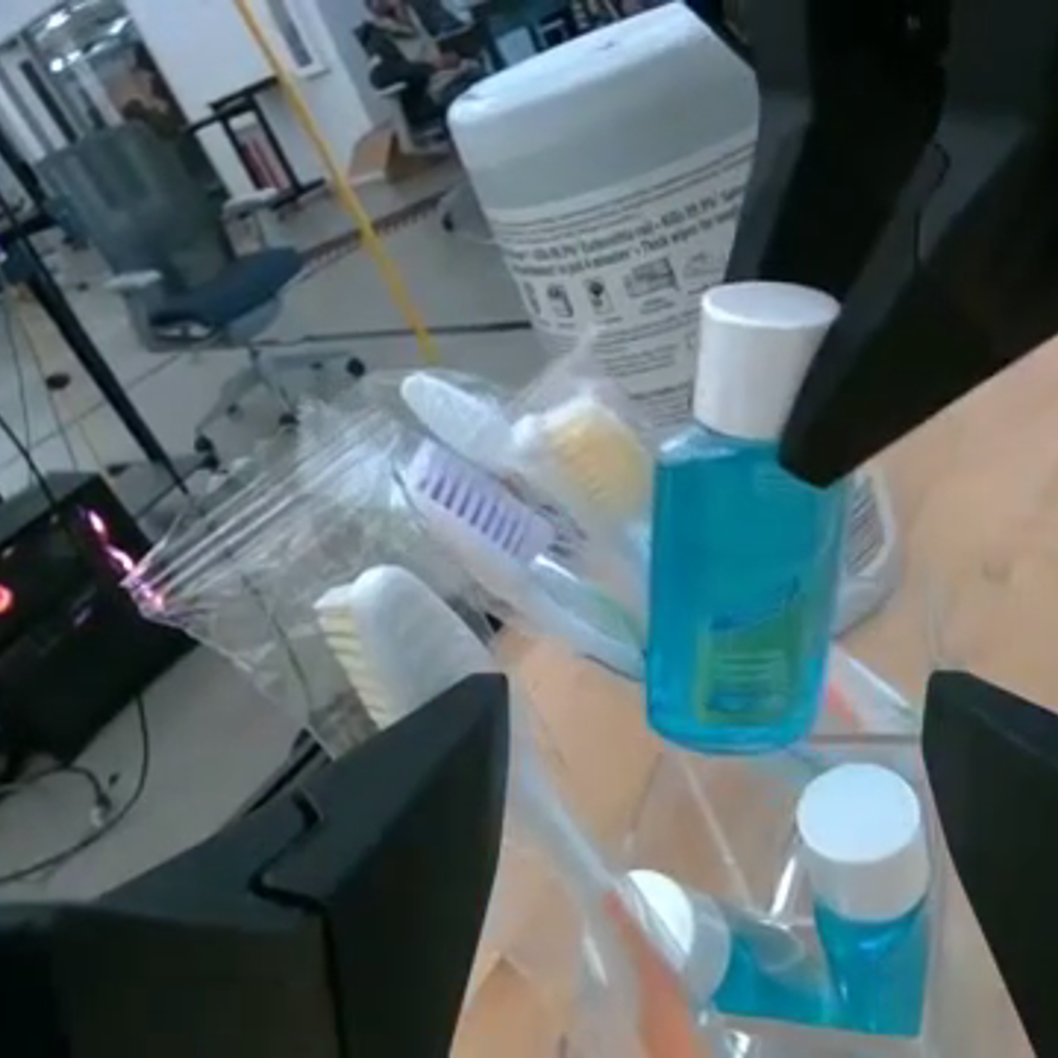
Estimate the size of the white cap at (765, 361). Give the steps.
Real size ≈ 2.6 cm
Opposite edges: (758, 440), (773, 282)
Size in the image = sqrt((773 - 758)^2 + (440 - 282)^2) = 159 px
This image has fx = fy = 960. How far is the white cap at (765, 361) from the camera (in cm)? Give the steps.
Distance = focal length * real size / size in the image = 960 * 2.6 / 159 = 15.7 cm
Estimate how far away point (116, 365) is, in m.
3.310
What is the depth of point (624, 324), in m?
0.280
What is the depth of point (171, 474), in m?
3.018
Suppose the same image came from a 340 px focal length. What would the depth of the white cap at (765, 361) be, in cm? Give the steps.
Distance = focal length * real size / size in the image = 340 * 2.6 / 159 = 5.6 cm
